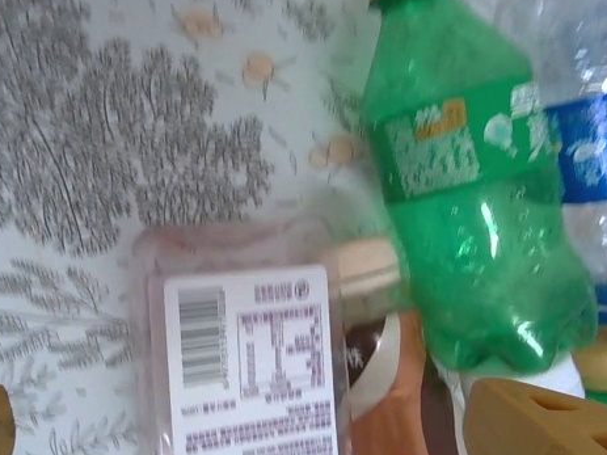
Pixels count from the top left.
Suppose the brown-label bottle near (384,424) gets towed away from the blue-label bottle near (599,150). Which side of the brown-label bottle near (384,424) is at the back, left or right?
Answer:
right
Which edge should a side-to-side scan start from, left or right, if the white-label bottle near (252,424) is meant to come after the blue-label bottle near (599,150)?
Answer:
right
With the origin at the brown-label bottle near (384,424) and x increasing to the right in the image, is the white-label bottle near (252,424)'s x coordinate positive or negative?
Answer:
negative
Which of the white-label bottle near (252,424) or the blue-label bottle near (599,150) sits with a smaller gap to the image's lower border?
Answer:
the white-label bottle
